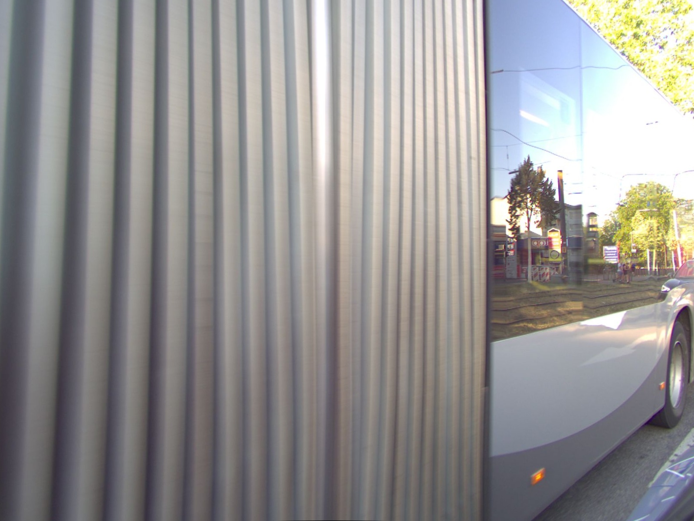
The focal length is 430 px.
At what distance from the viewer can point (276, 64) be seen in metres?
1.10

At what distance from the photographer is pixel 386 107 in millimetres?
1414

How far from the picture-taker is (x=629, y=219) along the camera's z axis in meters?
5.77

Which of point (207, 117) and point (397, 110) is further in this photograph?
point (397, 110)

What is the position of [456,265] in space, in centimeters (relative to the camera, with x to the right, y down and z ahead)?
(95, 4, 376)

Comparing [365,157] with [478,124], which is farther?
[478,124]

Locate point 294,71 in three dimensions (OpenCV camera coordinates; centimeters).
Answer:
(-15, -51, 119)

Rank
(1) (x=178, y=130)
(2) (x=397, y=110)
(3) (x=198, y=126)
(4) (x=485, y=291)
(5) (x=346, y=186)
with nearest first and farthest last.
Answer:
(1) (x=178, y=130)
(3) (x=198, y=126)
(5) (x=346, y=186)
(2) (x=397, y=110)
(4) (x=485, y=291)

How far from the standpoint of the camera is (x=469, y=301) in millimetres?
3739

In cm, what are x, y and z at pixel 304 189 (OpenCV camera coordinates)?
(-12, -19, 122)

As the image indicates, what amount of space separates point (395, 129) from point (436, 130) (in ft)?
0.73

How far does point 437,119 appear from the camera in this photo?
159 centimetres

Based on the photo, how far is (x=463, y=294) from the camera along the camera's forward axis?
12.4 ft

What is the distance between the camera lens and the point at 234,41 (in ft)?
3.25

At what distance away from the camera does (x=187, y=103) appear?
100 cm

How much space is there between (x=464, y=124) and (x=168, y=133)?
46.3 inches

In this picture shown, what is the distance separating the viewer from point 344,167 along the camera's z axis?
4.65 feet

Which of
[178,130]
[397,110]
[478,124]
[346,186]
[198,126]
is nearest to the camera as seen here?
[178,130]

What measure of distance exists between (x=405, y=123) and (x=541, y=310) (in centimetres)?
464

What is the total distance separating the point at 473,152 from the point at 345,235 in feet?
2.38

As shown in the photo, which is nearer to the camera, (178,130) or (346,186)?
(178,130)

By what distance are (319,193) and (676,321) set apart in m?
4.16

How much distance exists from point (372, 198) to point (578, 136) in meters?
1.54
